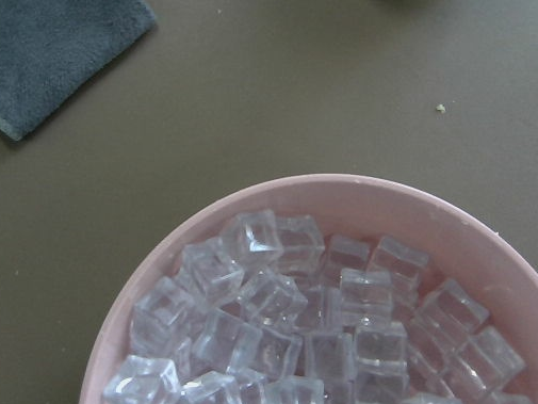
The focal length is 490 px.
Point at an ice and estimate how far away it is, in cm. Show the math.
Pixel: (145, 383)
Edges: (109, 382), (179, 382)
Apparent size = 179 − 109 = 70 px
Actual size ≈ 3.0 cm
Distance from the camera = focal length × actual size / apparent size = 490 × 3.0 / 70 = 21.0 cm
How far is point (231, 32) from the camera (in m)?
0.333
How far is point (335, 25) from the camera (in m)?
0.331
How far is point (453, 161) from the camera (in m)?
0.307
